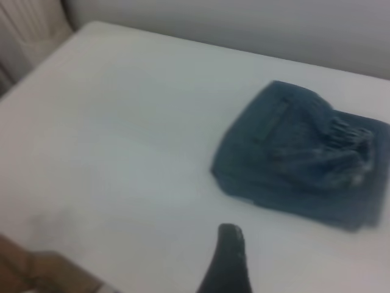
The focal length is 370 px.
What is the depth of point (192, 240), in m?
0.591
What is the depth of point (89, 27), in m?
1.061
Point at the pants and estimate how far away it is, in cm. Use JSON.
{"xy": [298, 159], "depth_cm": 56.5}
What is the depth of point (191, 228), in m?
0.605
